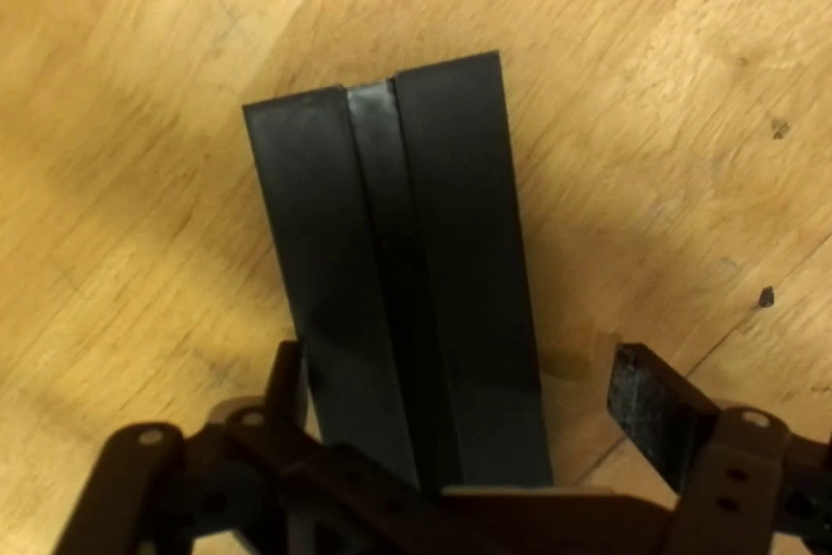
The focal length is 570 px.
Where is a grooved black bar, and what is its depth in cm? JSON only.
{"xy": [449, 92], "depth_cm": 13.9}
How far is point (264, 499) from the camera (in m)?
0.117
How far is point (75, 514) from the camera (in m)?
0.087
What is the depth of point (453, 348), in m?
0.158
